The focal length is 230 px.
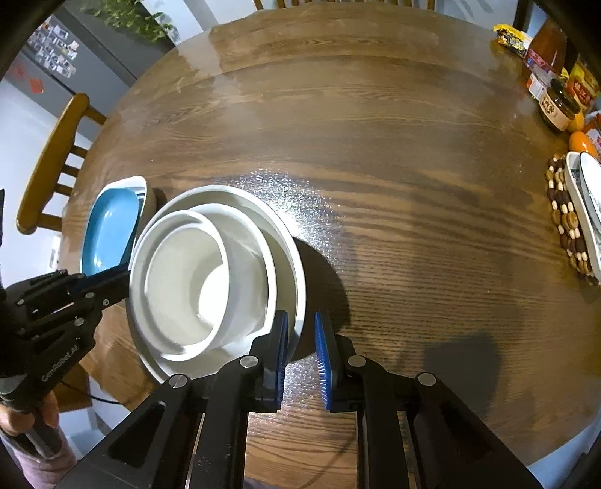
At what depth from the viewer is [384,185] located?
17.2 centimetres

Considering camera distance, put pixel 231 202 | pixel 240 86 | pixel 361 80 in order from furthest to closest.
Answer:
1. pixel 240 86
2. pixel 361 80
3. pixel 231 202

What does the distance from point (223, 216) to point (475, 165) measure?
0.219 meters

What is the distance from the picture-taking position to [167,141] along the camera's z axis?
0.822ft

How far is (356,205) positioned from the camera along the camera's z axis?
174 mm

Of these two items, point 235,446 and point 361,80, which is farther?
point 361,80

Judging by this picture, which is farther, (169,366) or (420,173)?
(420,173)

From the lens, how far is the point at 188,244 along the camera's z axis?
142 mm

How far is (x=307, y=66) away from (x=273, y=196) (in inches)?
7.88

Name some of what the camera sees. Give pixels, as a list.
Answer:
- chair (53, 157)

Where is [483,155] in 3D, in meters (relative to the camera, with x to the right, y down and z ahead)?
(0.180, -0.098, 0.155)

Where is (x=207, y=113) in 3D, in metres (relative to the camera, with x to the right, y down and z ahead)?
(-0.118, -0.186, 0.242)

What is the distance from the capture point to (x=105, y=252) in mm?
220

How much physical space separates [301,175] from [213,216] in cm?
9.0

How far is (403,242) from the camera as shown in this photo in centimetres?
16.0

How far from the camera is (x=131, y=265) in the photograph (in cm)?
13.7

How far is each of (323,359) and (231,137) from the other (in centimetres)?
23.2

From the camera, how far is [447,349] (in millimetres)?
136
